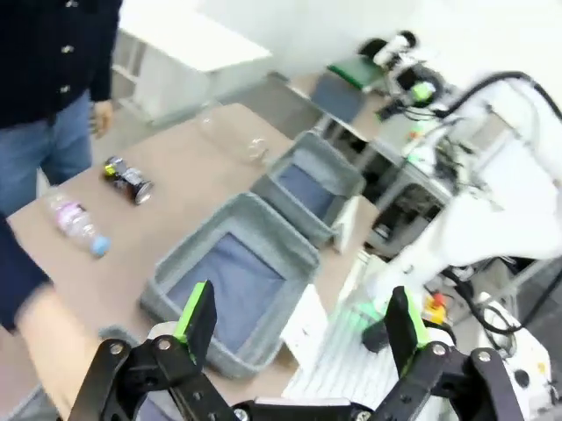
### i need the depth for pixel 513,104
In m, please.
It's roughly 2.166 m from the lens.

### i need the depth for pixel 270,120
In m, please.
It's roughly 2.745 m from the lens.

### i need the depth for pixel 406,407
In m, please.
It's roughly 0.067 m from the lens.

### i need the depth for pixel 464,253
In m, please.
It's roughly 0.692 m from the lens.

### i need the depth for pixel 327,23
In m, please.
It's roughly 2.835 m from the lens.

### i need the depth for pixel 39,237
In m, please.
It's roughly 0.470 m from the lens.

